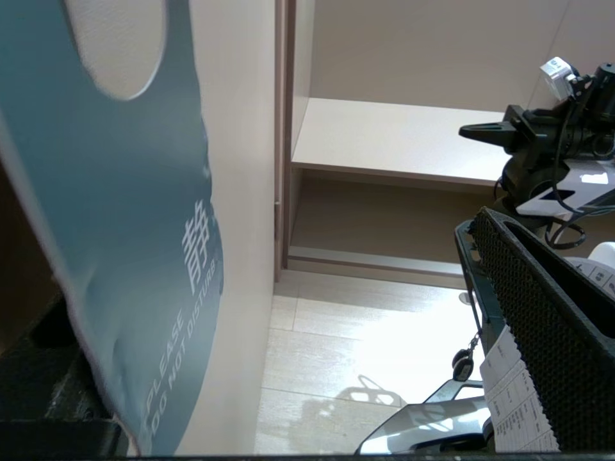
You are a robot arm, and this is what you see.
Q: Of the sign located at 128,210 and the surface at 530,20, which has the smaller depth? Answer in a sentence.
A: The sign located at 128,210 sits closer.
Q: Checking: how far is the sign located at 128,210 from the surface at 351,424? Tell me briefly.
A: Around 1.076 meters.
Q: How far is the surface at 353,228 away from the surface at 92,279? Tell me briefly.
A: About 1.467 meters.
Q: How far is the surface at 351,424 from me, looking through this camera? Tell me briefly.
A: 1.035 meters from the camera.
